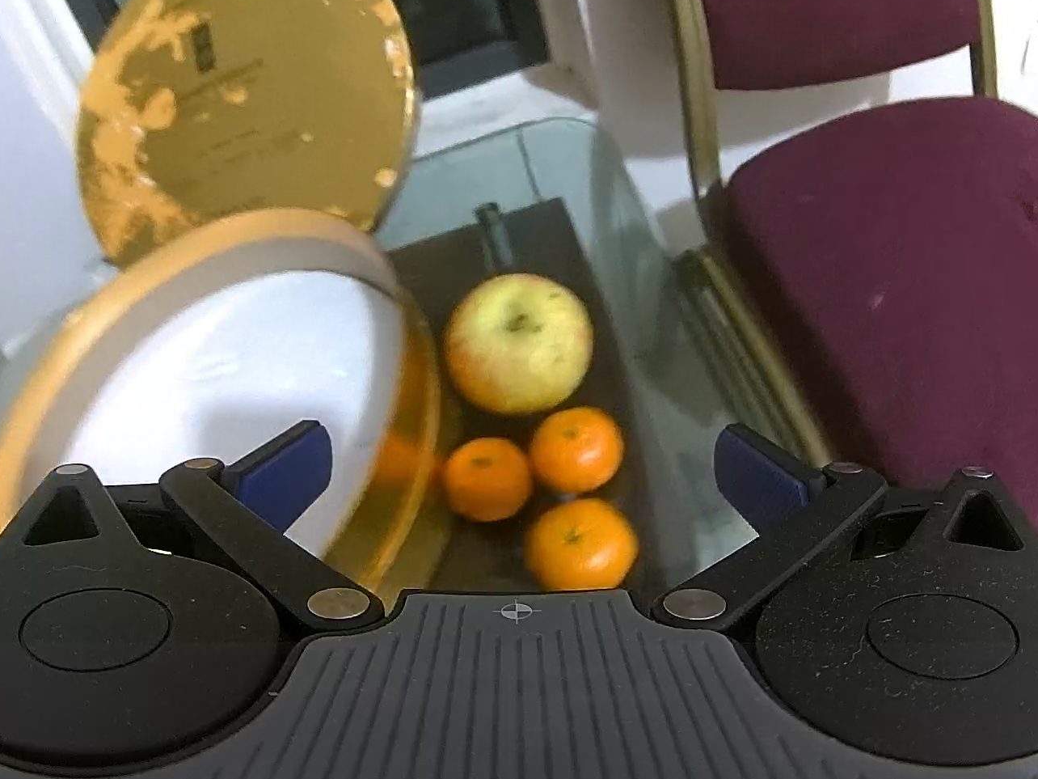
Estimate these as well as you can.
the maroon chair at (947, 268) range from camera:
0.338 m
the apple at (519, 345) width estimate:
0.081 m
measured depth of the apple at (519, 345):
0.309 m
